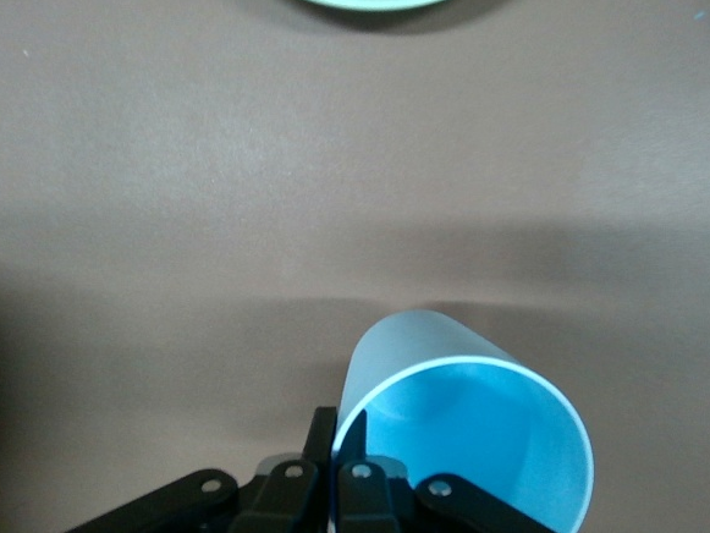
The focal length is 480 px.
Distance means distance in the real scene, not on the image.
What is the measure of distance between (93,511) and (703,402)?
0.340 meters

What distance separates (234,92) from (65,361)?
0.560 ft

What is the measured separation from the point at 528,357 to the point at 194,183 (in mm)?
192

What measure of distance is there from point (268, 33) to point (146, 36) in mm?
60

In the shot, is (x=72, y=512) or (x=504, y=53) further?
(x=72, y=512)

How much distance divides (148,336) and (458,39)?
8.55 inches

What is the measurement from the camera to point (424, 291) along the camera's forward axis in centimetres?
24.0

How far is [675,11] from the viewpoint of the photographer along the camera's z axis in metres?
0.213

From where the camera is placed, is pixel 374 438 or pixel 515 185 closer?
pixel 374 438

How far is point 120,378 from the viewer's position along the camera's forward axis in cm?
25.9

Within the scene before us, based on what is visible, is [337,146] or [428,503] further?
[337,146]

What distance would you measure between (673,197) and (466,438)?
0.154 m

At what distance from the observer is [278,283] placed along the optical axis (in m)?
0.245

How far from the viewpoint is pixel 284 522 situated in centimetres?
9.2

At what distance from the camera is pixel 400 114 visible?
229mm

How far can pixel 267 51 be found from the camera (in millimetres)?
229

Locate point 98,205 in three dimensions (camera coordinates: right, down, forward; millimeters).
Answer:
(-132, -31, 247)

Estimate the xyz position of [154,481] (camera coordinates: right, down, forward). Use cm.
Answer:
(-11.3, 12.1, 26.7)

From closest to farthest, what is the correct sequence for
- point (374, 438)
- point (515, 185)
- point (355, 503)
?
1. point (355, 503)
2. point (374, 438)
3. point (515, 185)

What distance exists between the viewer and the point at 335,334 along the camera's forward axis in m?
0.247

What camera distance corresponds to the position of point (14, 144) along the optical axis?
0.245m

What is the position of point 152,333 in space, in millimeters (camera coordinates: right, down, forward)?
(-108, 36, 254)

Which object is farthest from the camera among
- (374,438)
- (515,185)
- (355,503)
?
(515,185)
